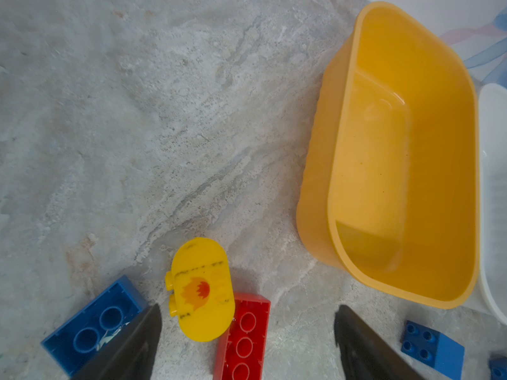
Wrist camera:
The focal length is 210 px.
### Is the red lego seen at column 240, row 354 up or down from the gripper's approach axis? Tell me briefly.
It's down.

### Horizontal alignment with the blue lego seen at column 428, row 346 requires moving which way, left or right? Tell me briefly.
Going by the photo, right.

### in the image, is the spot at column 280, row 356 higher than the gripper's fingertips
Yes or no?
No.

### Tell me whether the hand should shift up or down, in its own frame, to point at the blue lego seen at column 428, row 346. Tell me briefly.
Move the gripper down.

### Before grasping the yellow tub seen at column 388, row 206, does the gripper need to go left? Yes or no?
no

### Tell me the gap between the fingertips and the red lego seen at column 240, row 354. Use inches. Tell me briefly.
Looks like 3.4 inches.

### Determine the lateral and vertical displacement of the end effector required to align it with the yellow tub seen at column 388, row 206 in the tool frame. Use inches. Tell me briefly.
Go 6.5 inches right and 1.3 inches down.

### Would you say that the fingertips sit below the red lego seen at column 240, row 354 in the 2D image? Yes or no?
No.

